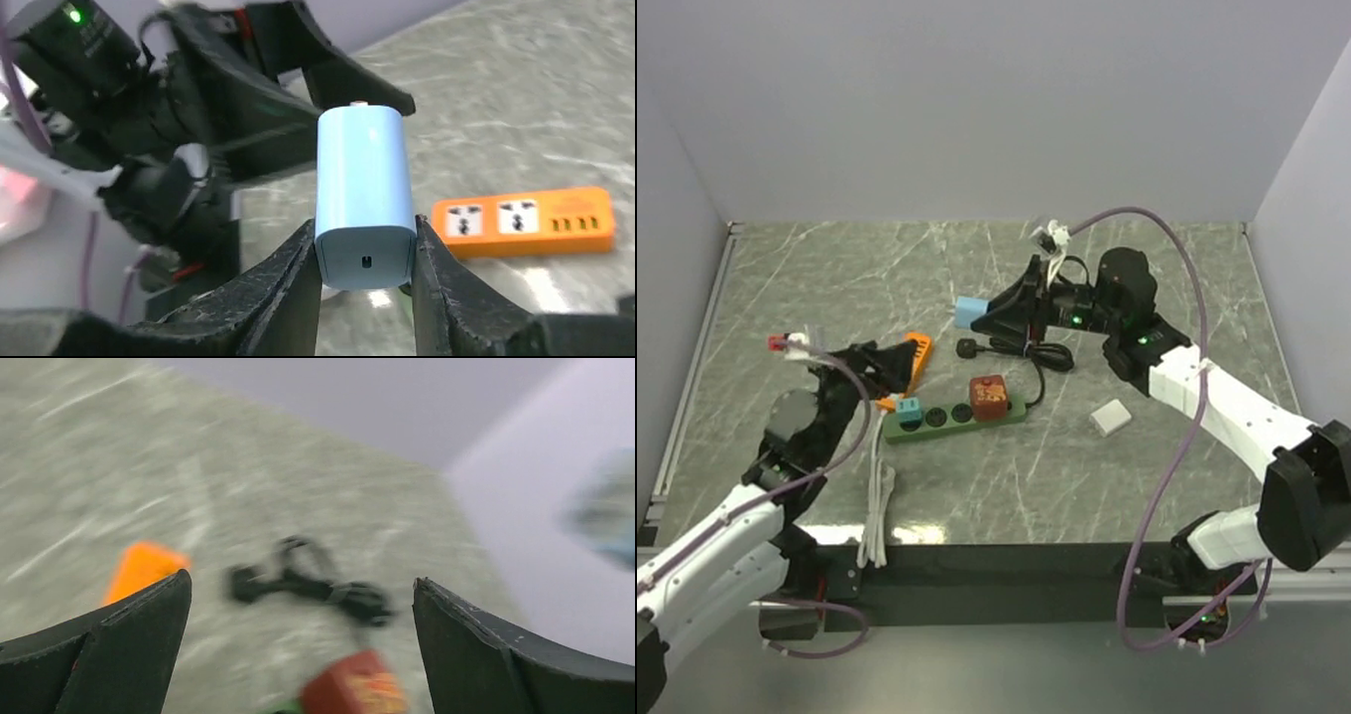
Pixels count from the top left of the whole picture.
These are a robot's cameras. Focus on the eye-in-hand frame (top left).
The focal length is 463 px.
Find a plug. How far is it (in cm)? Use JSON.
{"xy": [363, 177], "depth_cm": 12.5}
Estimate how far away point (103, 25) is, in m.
0.277
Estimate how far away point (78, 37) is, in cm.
26.5
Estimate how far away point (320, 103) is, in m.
0.343
